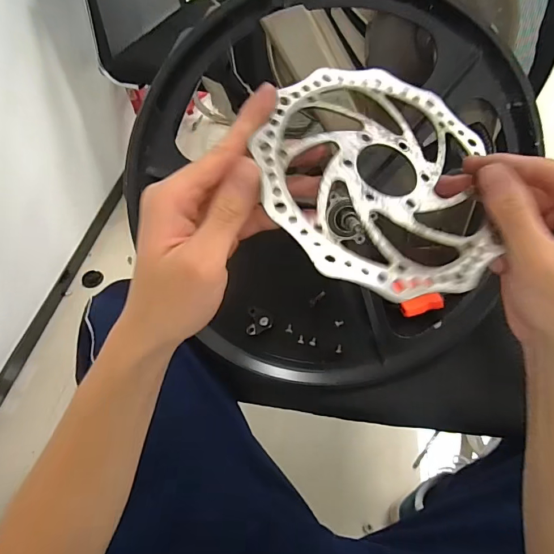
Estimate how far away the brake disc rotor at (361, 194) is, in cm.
23.3
